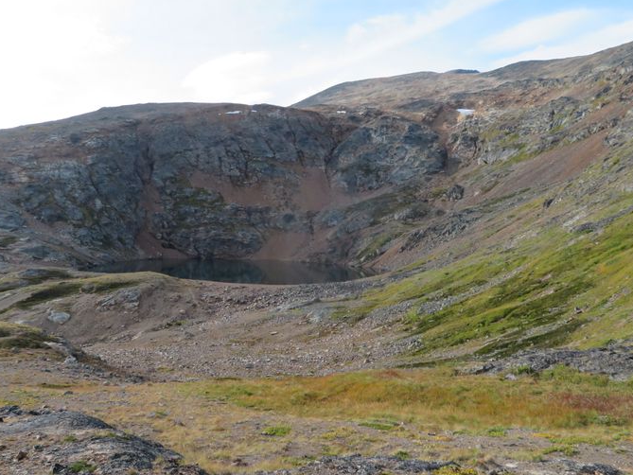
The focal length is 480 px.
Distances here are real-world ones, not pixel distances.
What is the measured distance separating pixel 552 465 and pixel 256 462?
9.72 meters

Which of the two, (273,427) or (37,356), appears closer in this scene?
(273,427)

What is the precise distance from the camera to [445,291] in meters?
72.1

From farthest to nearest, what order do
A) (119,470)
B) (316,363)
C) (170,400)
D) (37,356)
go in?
(316,363), (37,356), (170,400), (119,470)

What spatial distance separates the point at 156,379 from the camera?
51837mm

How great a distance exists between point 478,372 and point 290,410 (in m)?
14.4

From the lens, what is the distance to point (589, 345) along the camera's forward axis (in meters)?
36.2

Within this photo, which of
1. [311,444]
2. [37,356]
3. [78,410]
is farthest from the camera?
[37,356]

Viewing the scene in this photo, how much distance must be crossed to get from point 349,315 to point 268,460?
58922 millimetres

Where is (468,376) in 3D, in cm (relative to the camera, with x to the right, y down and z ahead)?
(1095, 1005, 3558)

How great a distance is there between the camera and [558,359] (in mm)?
32926

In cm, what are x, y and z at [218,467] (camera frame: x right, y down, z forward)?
(-326, 762, 1583)

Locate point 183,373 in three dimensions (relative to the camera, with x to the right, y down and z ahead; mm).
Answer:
(-16109, 16398, 57565)

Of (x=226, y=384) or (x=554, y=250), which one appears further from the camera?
(x=554, y=250)

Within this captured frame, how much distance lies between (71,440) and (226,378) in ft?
118

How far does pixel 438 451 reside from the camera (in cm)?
1796

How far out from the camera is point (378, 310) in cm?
7493

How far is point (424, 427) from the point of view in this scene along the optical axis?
24.4m

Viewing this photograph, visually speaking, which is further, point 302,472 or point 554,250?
point 554,250

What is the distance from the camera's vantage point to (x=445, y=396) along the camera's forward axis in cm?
3003

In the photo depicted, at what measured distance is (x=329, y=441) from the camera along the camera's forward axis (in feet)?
67.9

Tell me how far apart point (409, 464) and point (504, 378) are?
19544mm

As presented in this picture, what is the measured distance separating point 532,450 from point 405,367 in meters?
29.9
